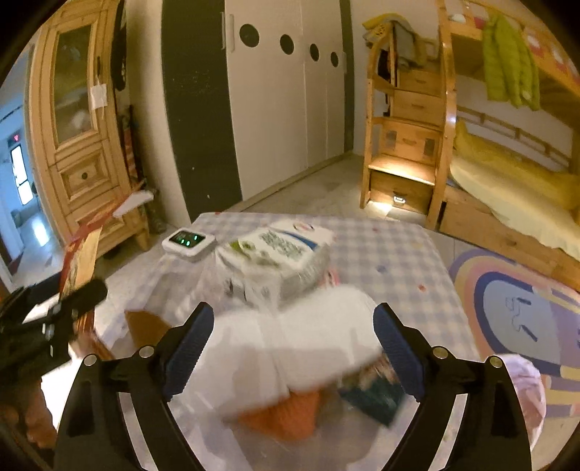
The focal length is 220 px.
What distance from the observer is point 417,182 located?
1154 millimetres

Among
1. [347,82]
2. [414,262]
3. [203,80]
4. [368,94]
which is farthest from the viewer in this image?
[347,82]

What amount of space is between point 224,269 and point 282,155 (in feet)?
4.832

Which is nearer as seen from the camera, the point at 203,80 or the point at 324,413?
the point at 324,413

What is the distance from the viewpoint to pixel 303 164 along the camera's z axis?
174.7 centimetres

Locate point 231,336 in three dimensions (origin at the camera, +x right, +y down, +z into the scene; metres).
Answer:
(-0.046, 0.066, 0.153)

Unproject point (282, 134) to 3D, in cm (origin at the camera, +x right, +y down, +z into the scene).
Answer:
(-7.2, -77.6, 141.5)

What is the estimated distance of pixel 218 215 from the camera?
430 mm

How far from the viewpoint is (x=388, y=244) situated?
0.326 metres

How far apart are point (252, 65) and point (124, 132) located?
84.4cm

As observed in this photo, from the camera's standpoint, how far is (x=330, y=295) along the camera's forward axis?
7.07 inches

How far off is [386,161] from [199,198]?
1.126 meters

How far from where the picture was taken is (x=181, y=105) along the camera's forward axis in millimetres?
766

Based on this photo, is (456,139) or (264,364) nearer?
(264,364)

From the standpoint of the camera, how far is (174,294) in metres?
0.256

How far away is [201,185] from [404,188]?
1171 millimetres

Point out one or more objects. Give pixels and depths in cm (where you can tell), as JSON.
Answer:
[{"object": "clear bag", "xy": [290, 428]}, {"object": "table", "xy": [399, 254], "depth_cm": 30.5}, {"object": "white carton", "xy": [279, 254], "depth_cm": 19.7}]

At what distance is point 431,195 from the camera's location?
113.4 cm
